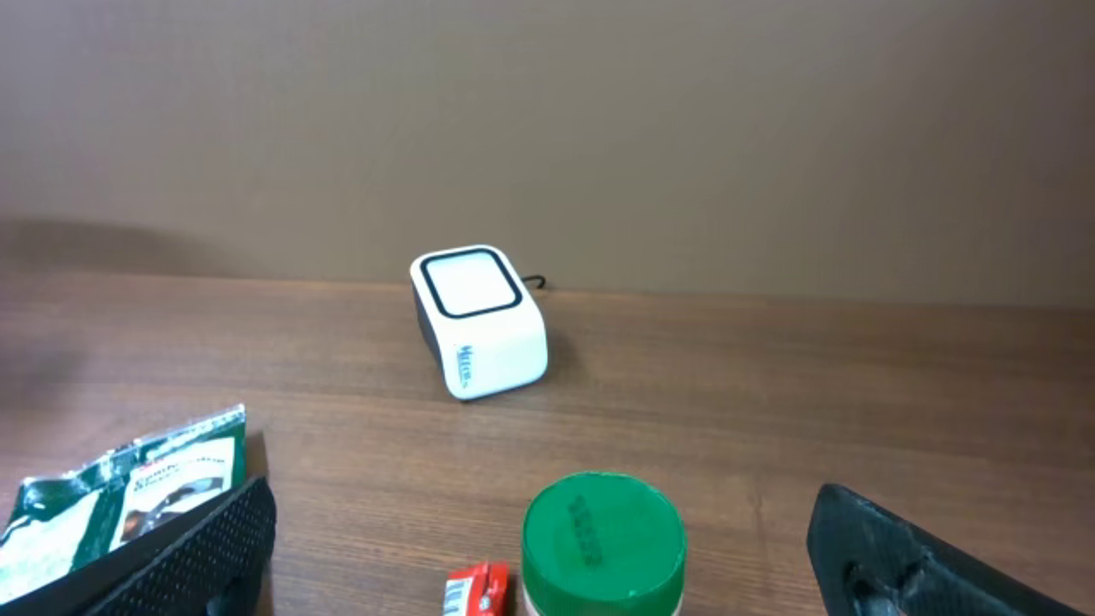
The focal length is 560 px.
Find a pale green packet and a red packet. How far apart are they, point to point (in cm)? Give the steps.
Pale green packet: pixel (86, 510), depth ~ 32.8 cm
Red packet: pixel (476, 584), depth ~ 28.5 cm
Offset across the image ~ 23.9 cm
Depth offset = 32.8 - 28.5 = 4.3 cm
Straight-line distance = sqrt(offset across the image**2 + depth offset**2) = sqrt(23.9**2 + 4.3**2) = 24.3 cm
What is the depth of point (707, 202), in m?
0.57
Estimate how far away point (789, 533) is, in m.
0.32
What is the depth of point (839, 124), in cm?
51.9
